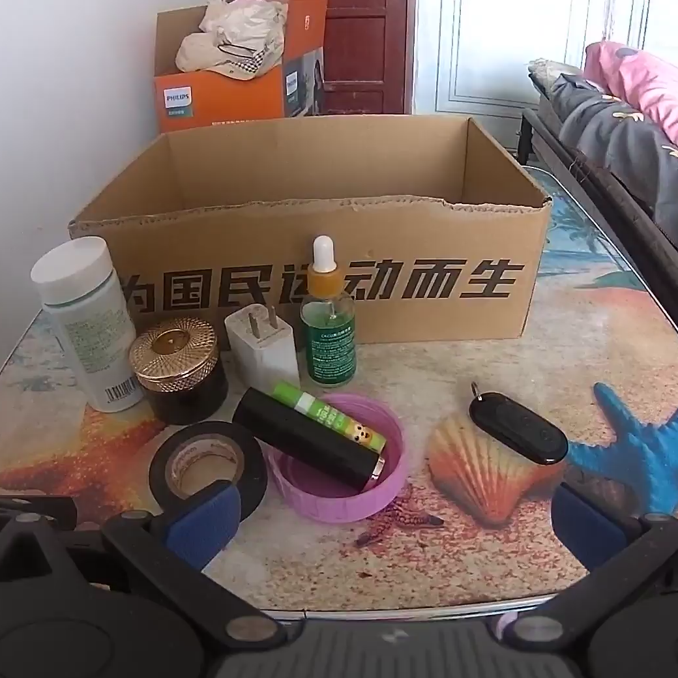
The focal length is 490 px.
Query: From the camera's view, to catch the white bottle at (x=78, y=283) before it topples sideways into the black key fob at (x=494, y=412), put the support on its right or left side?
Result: Right.
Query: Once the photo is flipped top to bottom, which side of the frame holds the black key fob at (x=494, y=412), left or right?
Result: Right.
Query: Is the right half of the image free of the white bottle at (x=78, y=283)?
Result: Yes.
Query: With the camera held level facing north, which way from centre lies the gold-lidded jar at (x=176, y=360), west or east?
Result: West.
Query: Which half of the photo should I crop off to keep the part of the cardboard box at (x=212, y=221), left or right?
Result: Right.
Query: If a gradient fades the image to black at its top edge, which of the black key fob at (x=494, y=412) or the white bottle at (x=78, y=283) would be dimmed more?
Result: The white bottle.
